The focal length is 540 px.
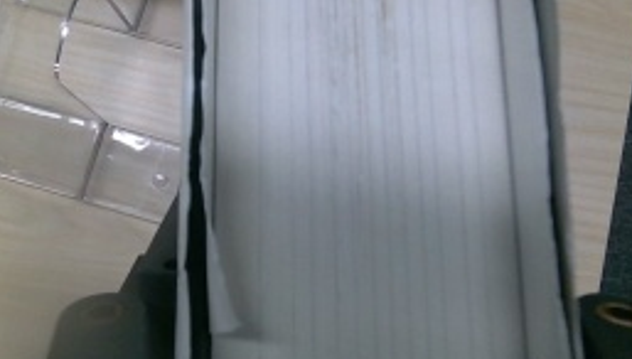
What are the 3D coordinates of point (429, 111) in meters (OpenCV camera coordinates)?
(0.015, -0.009, 0.072)

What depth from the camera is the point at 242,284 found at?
68mm

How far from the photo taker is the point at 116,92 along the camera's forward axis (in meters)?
0.301

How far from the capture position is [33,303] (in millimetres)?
287

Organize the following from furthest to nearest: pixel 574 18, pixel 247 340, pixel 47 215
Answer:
pixel 574 18
pixel 47 215
pixel 247 340

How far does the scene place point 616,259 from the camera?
97.8 centimetres

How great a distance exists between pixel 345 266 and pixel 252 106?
0.024 m

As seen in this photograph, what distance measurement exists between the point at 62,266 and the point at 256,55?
0.264 metres

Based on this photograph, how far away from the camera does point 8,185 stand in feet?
0.963

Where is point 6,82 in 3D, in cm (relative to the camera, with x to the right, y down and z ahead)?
(-18.1, -5.7, 30.0)

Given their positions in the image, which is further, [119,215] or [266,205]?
[119,215]

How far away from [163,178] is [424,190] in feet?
0.811

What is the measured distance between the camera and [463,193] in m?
0.071

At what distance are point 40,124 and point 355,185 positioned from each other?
0.925 ft

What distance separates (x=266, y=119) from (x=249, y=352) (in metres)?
0.030

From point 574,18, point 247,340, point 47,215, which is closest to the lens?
point 247,340

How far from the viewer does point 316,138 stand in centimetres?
7.1

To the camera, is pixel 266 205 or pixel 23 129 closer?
pixel 266 205

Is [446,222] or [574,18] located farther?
[574,18]

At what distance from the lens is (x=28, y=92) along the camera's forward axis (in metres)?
0.300

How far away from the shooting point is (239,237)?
69 millimetres

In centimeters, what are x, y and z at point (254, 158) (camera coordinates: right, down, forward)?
(-0.8, -0.3, 7.0)
